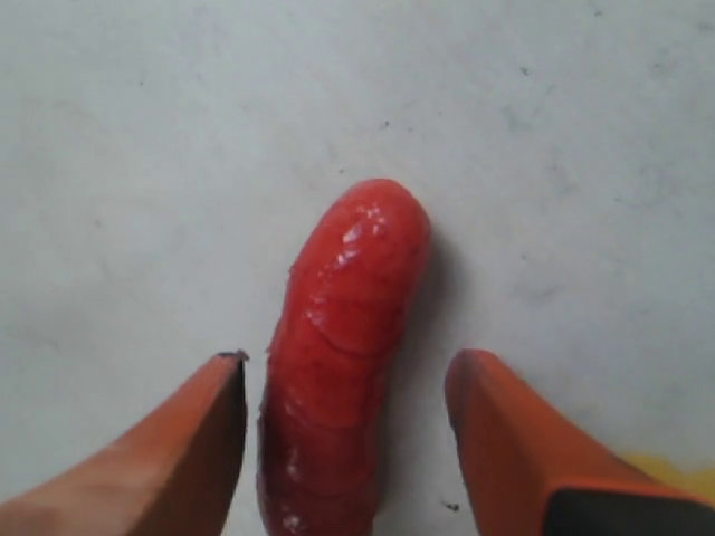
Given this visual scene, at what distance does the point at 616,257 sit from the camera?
0.400ft

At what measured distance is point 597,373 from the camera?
0.126 m

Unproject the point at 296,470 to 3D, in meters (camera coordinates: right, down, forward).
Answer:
(-0.012, 0.046, 0.113)

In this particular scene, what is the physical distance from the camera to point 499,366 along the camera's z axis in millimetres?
107

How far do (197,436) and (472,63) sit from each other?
92mm

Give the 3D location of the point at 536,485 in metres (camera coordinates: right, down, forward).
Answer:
(0.025, 0.033, 0.076)

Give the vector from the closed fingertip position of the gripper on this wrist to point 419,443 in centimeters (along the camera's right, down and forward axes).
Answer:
(1.6, 1.7, 1.6)

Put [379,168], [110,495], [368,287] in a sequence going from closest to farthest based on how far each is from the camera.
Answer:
[110,495] < [368,287] < [379,168]

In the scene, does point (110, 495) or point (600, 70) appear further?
point (600, 70)

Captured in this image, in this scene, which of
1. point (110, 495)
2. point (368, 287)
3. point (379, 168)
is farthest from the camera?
point (379, 168)

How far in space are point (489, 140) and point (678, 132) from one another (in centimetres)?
3.8

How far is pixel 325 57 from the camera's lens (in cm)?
12.6

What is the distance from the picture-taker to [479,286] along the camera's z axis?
0.419 ft

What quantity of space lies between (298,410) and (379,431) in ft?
0.113

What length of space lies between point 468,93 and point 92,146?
0.093 m

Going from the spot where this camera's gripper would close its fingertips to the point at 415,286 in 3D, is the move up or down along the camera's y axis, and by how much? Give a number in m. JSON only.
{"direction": "up", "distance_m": 0.024}

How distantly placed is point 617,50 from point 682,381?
7.3 cm

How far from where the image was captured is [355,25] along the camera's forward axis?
4.88 inches

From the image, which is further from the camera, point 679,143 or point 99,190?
point 99,190

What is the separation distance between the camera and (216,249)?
138mm

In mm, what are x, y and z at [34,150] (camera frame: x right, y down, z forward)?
(-83, -25, 143)

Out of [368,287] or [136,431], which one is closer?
[136,431]

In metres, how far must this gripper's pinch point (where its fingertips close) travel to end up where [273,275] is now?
0.036

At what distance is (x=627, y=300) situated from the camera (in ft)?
0.403

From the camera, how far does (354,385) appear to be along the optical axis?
0.110 meters

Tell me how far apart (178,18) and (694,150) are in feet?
0.388

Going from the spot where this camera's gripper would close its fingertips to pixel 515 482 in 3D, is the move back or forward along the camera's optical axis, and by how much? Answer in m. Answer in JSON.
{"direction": "back", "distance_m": 0.036}
